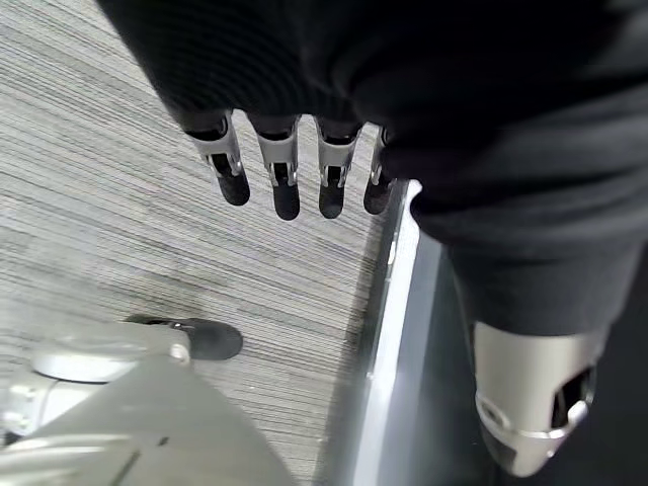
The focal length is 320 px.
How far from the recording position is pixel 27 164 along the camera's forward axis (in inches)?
16.86

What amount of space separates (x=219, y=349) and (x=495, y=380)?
49.9 cm

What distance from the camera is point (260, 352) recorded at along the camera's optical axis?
536 millimetres

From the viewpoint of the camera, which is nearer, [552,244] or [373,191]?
[552,244]

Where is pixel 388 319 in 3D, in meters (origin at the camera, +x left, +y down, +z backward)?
(-0.096, 0.097, -0.529)

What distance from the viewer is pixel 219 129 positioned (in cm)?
11.4

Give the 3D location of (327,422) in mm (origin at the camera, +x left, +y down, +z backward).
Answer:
(6, 291, -572)

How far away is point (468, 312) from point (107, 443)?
94 millimetres

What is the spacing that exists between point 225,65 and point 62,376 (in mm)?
210

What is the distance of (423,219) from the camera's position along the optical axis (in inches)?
2.49

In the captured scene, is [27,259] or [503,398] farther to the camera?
[27,259]

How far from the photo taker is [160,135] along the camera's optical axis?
0.51m

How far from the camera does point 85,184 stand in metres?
0.46

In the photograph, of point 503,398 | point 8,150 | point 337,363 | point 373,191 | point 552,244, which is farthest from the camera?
point 337,363

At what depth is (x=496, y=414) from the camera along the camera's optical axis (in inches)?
3.03

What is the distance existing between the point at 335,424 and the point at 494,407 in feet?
1.86

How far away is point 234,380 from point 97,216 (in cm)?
31.8

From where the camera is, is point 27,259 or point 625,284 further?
point 27,259

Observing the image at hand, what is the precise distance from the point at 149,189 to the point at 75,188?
0.09 m

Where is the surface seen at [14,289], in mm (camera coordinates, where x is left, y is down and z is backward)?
(414, 36, -413)

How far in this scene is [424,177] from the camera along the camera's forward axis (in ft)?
0.19

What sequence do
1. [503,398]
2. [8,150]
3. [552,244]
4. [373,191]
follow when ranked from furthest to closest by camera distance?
[8,150] > [373,191] > [503,398] > [552,244]

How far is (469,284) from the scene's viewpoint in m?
0.07
